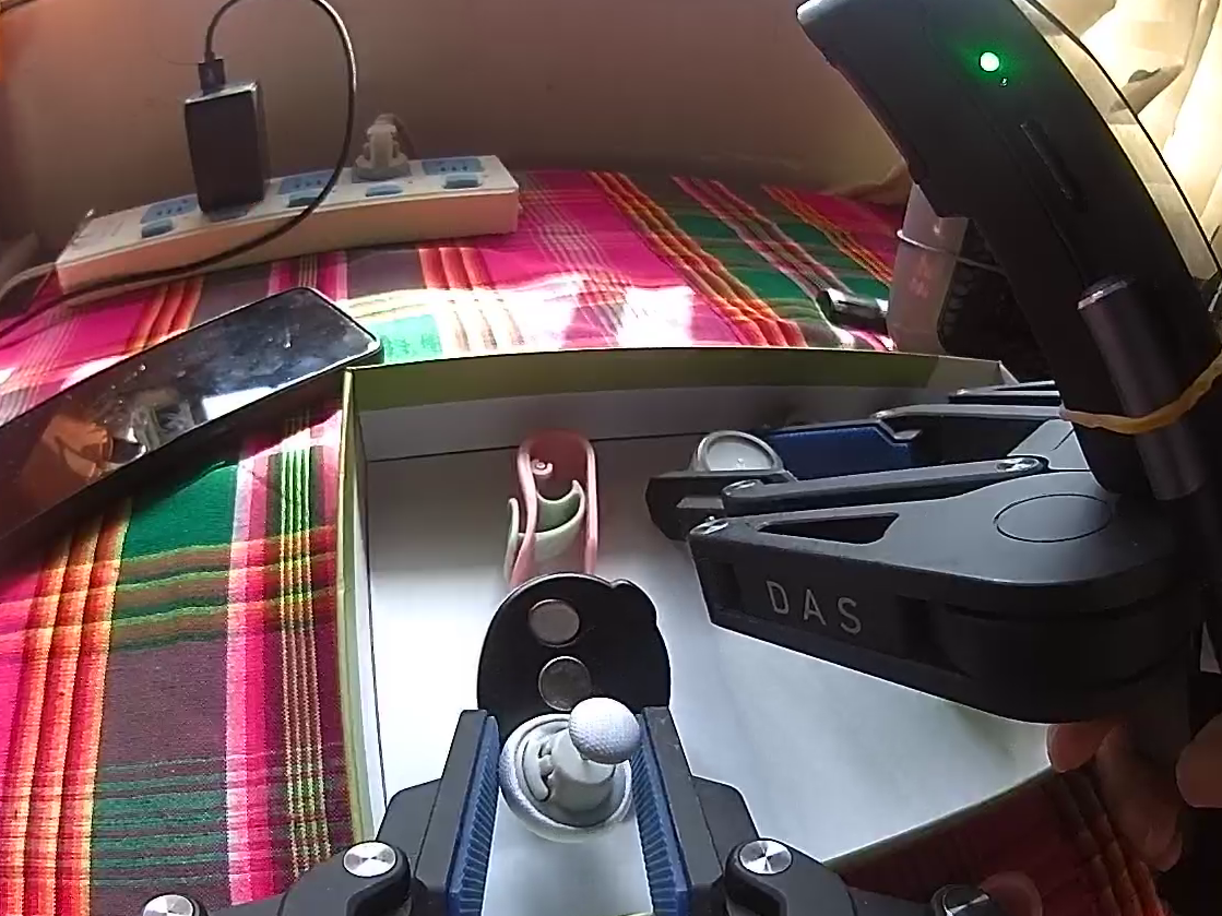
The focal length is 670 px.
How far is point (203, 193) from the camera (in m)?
0.279
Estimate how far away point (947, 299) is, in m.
0.242
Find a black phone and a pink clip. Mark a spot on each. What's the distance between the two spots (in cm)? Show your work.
Black phone: pixel (164, 405), depth ≈ 20.0 cm
Pink clip: pixel (552, 533), depth ≈ 16.6 cm
Difference across the image ≈ 14.3 cm
Depth difference = 20.0 - 16.6 = 3.4 cm
Total distance = √(difference across the image² + depth difference²) = √(14.3² + 3.4²) = 14.7 cm
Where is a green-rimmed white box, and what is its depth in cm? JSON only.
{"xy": [843, 764], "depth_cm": 14.7}
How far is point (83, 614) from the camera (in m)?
0.156
